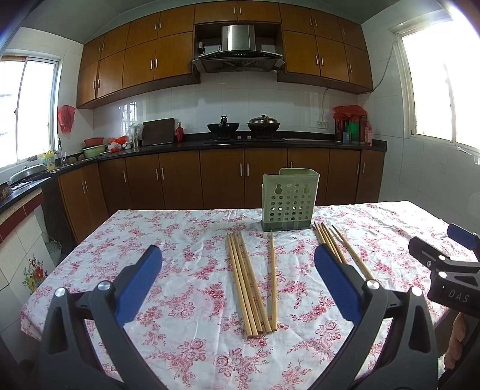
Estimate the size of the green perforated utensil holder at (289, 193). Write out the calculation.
Physical size ≈ 15.3 cm
Opposite edges: (289, 229), (291, 168)
Size in the image = √((291 - 289)² + (229 - 168)²) = 61 px
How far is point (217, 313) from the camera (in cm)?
22.2
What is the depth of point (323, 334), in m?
0.173
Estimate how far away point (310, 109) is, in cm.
188.7
